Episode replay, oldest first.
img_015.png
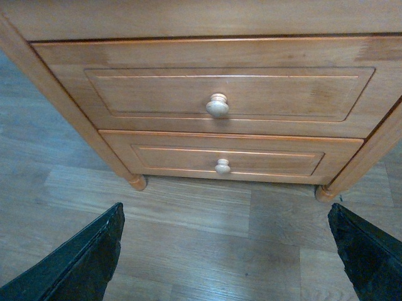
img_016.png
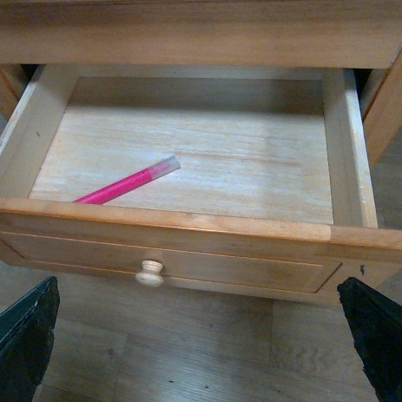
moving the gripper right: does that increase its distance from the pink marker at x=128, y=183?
Yes

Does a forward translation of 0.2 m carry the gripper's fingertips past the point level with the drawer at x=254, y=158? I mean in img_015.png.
No

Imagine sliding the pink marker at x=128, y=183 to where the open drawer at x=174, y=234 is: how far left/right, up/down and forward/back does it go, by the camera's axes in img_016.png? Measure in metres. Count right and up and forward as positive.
0.047, -0.046, -0.133

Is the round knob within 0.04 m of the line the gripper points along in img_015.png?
Yes

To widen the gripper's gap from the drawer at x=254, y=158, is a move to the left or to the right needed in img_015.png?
left

